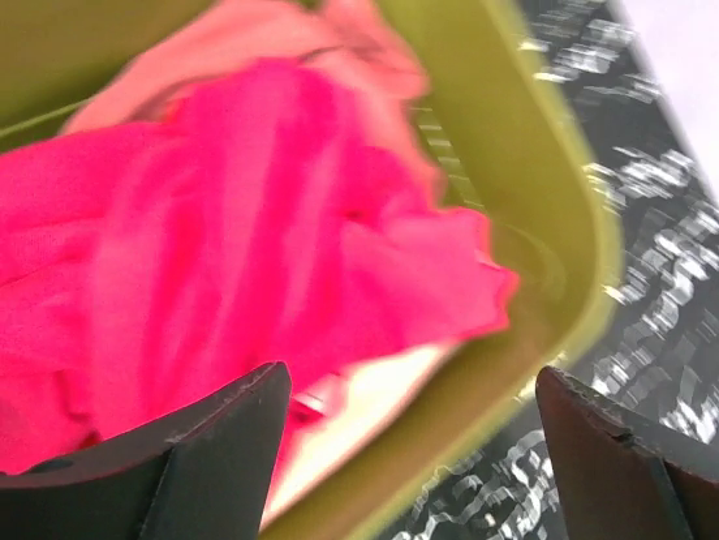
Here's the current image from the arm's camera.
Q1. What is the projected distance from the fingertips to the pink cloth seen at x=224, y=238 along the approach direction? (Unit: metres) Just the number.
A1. 0.080

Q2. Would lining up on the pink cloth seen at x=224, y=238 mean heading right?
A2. No.

